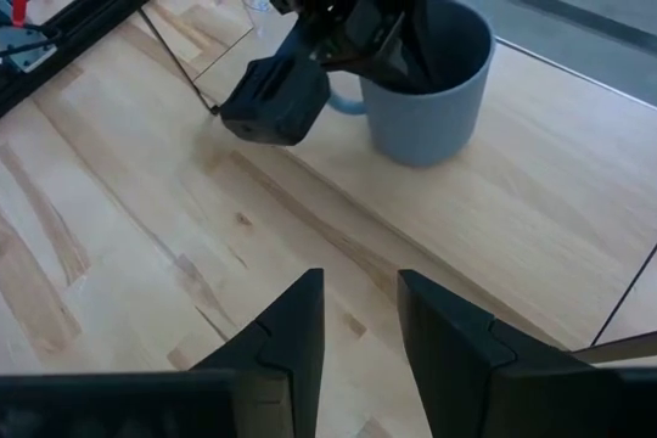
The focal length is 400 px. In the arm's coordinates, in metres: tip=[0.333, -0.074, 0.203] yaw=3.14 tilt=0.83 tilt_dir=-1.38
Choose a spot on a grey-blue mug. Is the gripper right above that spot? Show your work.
Grey-blue mug: at (422, 83)
Where the gripper would land: (407, 365)
Offset right in the image ~ 0.027 m
Offset up in the image ~ 0.146 m
Image right, in the arm's axes = (cos(yaw), sin(yaw)) = (cos(3.14), sin(3.14)) = (-1.000, 0.002)
Image up, in the arm's axes = (-sin(yaw), cos(yaw)) = (-0.002, -1.000)
Move = offset right * image right + offset up * image up = 0.027 * (-1.000, 0.002) + 0.146 * (-0.002, -1.000) = (-0.027, -0.146) m
New position = tip + move = (0.333, -0.074) + (-0.027, -0.146) = (0.306, -0.220) m
Distance to move = sqrt((-0.027)**2 + (-0.146)**2) = 0.148 m
Lined up (within 0.02 m)? 0.148 >= 0.02, so no
